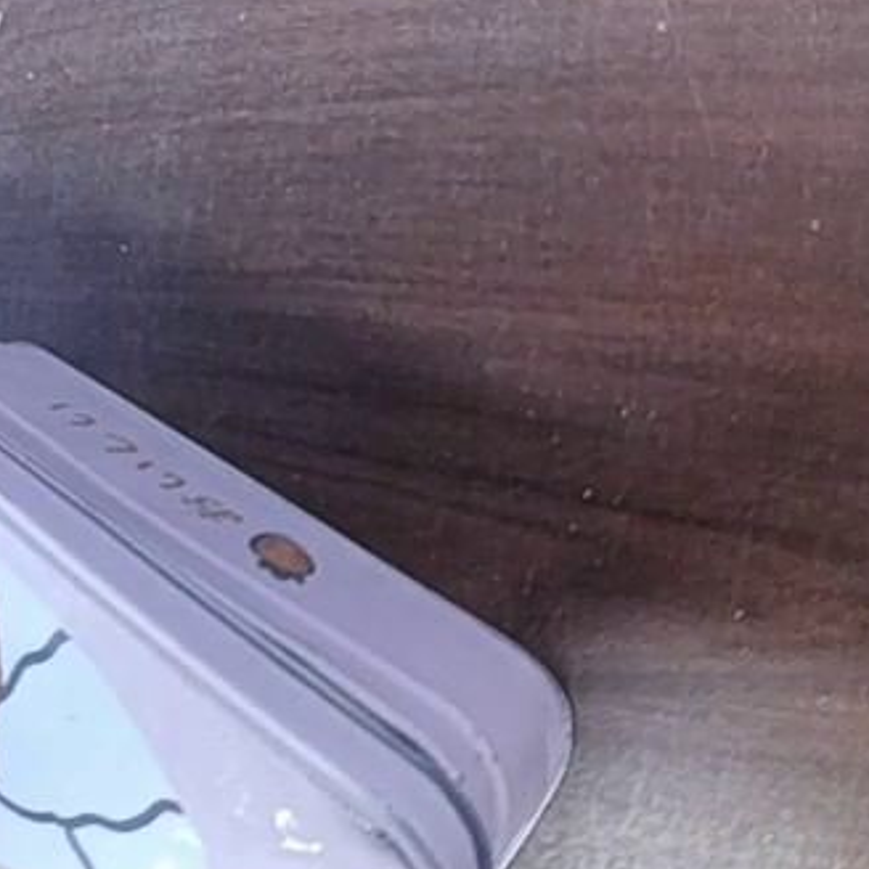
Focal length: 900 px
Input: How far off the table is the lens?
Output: 0.168 metres.
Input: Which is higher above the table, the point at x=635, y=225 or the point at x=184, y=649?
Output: The point at x=184, y=649.
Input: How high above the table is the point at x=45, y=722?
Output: 0.069 metres.
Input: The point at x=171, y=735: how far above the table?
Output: 0.070 metres.
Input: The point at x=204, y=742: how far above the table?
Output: 0.070 metres.
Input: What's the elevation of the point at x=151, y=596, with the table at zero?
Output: 0.066 metres.
